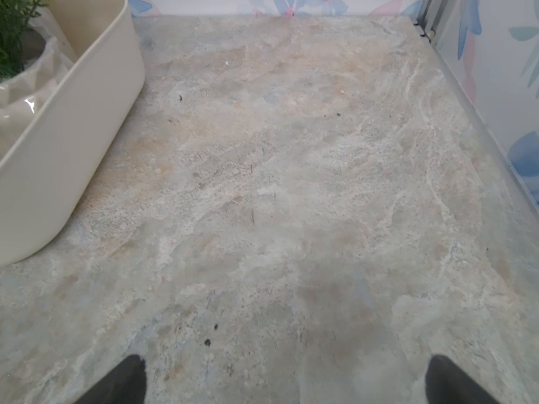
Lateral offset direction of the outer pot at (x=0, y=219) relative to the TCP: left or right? Left
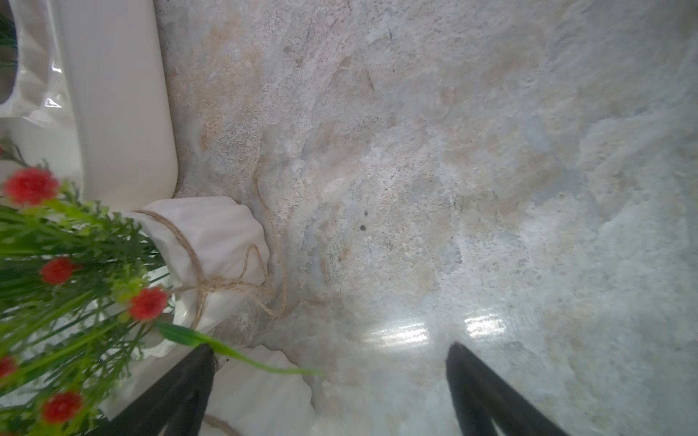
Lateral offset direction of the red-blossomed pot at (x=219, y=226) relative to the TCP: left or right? Left
